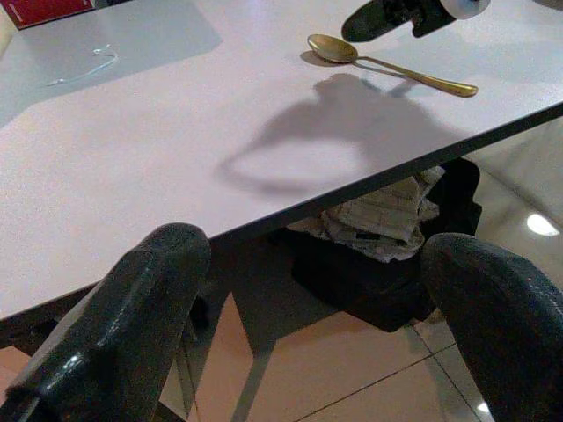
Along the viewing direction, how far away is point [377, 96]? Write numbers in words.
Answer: Thirty-two centimetres
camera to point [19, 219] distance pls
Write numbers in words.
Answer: Twenty-six centimetres
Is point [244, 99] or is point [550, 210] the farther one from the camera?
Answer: Point [550, 210]
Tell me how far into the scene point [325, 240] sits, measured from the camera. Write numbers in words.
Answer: Eighty-nine centimetres
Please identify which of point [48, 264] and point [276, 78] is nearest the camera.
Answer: Point [48, 264]
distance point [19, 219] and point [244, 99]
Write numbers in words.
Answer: Twenty-one centimetres
